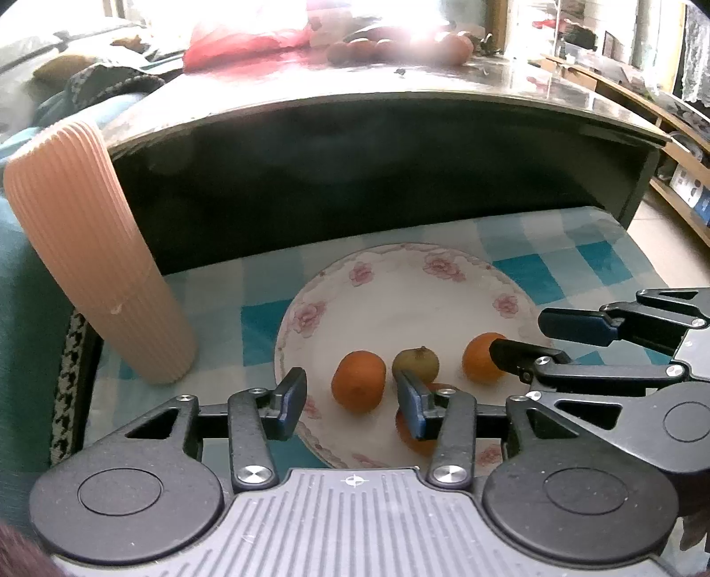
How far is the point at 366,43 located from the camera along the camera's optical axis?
277 millimetres

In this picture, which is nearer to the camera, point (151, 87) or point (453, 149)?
point (453, 149)

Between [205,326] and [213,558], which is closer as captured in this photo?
[213,558]

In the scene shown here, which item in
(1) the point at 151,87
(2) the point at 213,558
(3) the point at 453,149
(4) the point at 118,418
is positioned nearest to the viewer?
(2) the point at 213,558

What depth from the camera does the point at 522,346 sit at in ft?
0.46

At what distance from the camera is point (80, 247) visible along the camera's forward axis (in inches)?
4.35

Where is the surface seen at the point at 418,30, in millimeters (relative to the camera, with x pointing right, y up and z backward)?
(76, 325, -297)

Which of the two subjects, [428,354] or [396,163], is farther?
[396,163]

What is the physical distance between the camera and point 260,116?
0.18m

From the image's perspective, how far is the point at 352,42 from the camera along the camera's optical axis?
0.28 metres

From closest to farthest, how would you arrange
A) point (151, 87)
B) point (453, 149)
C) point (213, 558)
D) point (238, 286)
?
1. point (213, 558)
2. point (453, 149)
3. point (238, 286)
4. point (151, 87)

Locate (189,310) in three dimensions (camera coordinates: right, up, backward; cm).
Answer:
(-13.6, -0.7, -24.9)

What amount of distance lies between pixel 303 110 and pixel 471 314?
180mm

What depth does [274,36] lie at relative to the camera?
17.31 inches

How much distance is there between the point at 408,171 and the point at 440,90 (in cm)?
7.2

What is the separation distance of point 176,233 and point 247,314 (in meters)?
0.09

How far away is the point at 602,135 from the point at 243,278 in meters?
0.36

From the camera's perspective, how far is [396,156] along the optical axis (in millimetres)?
229

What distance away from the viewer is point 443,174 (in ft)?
0.82

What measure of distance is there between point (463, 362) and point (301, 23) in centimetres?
60.1

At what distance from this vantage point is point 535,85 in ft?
0.82

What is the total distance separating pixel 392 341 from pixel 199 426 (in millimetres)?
149

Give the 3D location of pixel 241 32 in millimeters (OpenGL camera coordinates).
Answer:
(-198, 466, -411)
